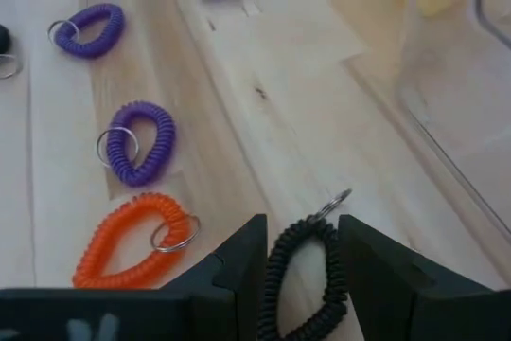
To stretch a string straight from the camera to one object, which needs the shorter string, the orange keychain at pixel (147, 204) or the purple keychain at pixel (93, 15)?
the orange keychain
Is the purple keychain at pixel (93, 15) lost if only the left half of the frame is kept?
no
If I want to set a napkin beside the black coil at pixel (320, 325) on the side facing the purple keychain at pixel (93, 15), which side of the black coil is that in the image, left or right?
left
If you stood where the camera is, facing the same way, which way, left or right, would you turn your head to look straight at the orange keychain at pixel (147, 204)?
left
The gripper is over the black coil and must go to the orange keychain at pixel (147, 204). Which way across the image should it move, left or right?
left
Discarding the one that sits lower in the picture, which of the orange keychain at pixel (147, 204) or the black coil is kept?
the orange keychain
